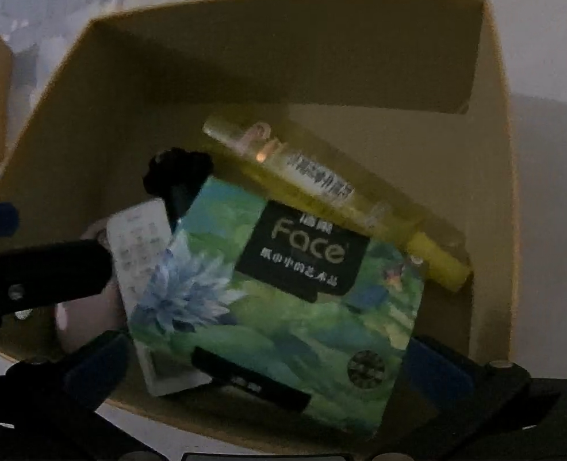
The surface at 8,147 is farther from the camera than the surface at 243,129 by 11.9 centimetres.
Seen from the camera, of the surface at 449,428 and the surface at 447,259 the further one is the surface at 447,259.
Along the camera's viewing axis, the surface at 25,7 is 63.1 centimetres out.
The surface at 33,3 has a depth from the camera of 62.4 centimetres.
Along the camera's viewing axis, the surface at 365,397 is 19.3 centimetres out.
